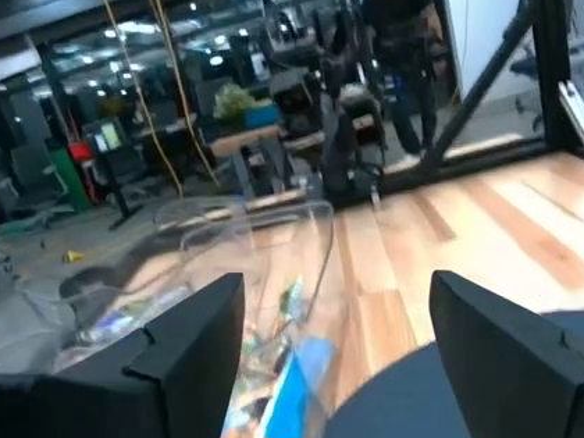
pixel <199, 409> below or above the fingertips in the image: below
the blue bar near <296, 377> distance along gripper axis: 19 centimetres
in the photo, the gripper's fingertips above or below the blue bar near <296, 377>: above
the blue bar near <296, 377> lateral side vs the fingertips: left
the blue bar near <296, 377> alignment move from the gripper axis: left 1 centimetre; down 18 centimetres
